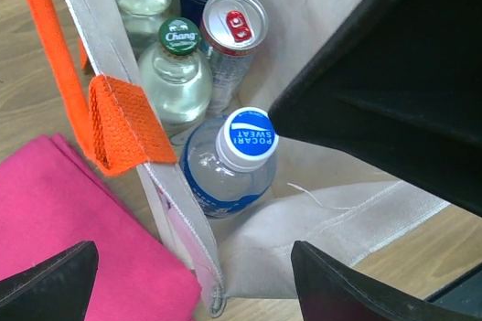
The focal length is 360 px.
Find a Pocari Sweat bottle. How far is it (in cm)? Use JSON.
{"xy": [227, 161], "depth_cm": 19.3}
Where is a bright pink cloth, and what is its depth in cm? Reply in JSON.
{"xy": [42, 204], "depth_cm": 33.1}
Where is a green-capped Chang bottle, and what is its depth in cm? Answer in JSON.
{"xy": [176, 76], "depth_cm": 25.1}
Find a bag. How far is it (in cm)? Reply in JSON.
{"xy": [355, 208], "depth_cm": 16.8}
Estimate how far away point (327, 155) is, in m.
0.276
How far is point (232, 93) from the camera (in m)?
0.359
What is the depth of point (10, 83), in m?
0.373
